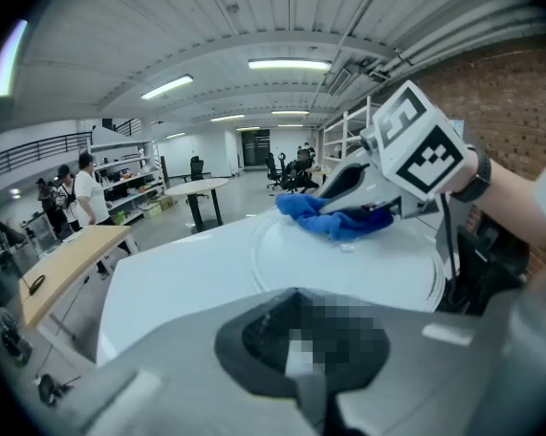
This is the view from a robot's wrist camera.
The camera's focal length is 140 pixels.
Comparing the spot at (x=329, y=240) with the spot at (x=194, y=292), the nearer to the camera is the spot at (x=194, y=292).
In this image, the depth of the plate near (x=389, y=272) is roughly 0.130 m.
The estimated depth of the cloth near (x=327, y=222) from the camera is 0.183 m.
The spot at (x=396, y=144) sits 0.091 m from the camera.
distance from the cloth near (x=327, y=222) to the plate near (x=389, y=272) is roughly 0.101 m
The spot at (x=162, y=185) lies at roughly 3.720 m from the camera.
